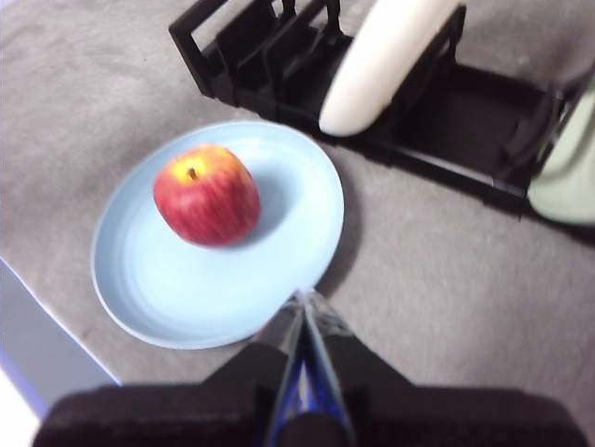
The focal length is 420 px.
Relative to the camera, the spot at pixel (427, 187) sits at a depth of 32.5 centimeters.
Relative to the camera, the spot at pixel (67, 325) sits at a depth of 33.0 centimeters.
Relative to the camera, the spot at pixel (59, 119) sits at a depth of 46.6 centimeters.
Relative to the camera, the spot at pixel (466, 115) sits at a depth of 34.7 centimeters.
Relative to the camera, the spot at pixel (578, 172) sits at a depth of 28.3 centimeters.
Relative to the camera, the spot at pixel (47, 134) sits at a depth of 45.7 centimeters.
